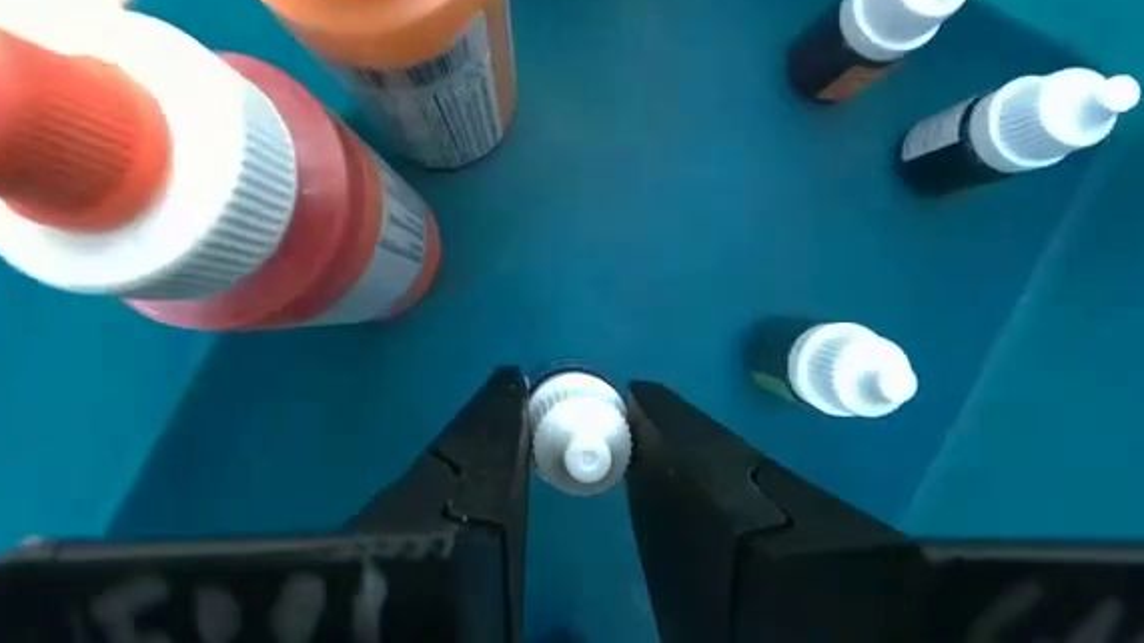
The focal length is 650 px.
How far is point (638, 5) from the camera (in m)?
0.156
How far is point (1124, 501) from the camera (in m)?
0.153
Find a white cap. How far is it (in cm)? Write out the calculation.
Position in the image: (854, 379)
Edge pixels: (790, 366), (914, 373)
Span in pixels = √((914 − 790)² + (373 − 366)²) = 124 px
Real span ≈ 2.2 cm
Distance from the camera = focal length × real span / span in pixels = 650 × 2.2 / 124 = 11.5 cm
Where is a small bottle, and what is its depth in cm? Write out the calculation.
Position in the image: (1010, 131)
Edge pixels: (1004, 85), (1032, 168)
Span in pixels = √((1032 − 1004)² + (168 − 85)²) = 88 px
Real span ≈ 1.7 cm
Distance from the camera = focal length × real span / span in pixels = 650 × 1.7 / 88 = 12.6 cm
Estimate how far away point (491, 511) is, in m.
0.061
